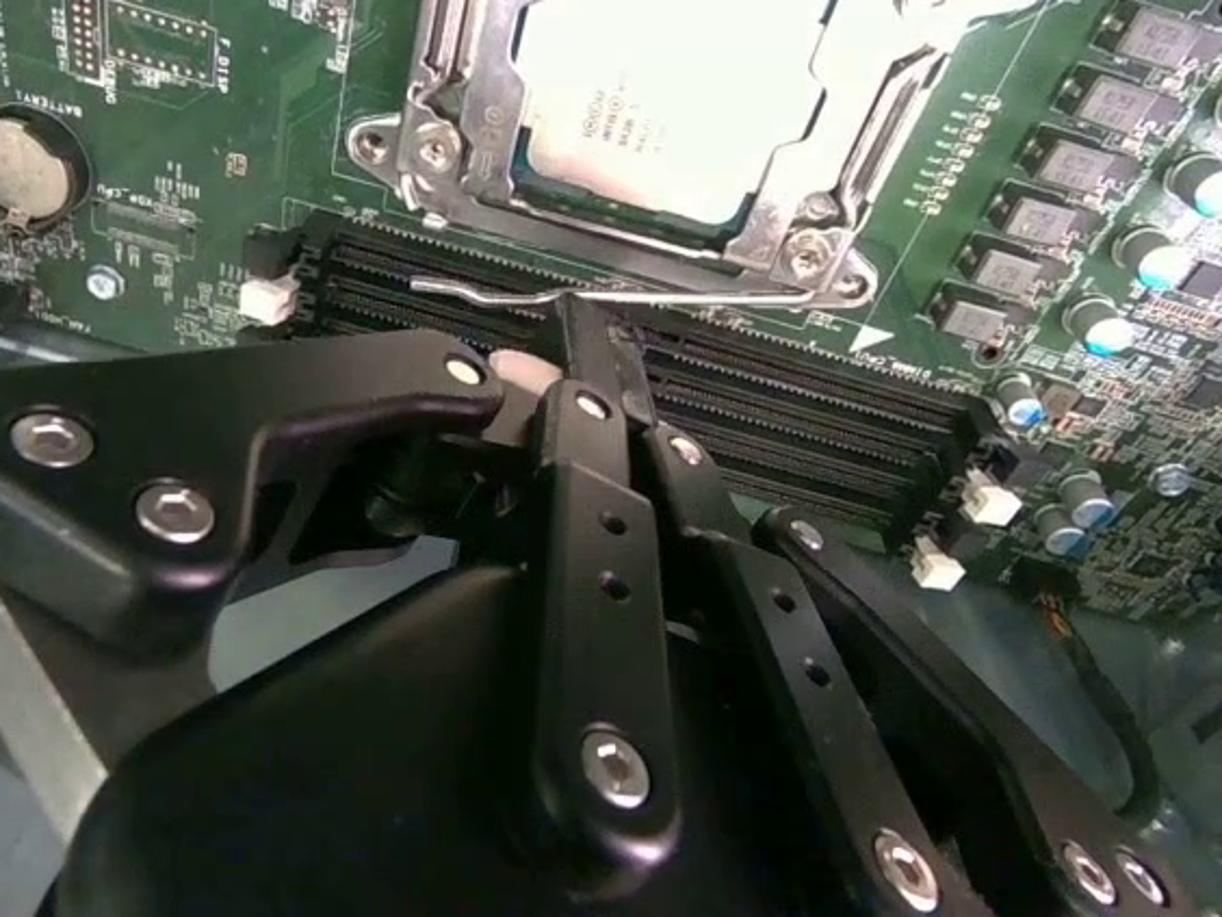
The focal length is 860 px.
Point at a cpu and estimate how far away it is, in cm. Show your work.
Position in the image: (681, 83)
Endpoints: (527, 25), (810, 112)
Span in the image = sqrt((810 - 527)^2 + (112 - 25)^2) = 296 px
True span: about 4.9 cm
Depth = focal length * true span / span in the image = 860 * 4.9 / 296 = 14.2 cm
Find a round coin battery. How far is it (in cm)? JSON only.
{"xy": [16, 165], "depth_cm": 16.5}
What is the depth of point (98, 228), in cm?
17.9
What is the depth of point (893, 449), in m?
0.182
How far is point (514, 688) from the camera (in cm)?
7.3
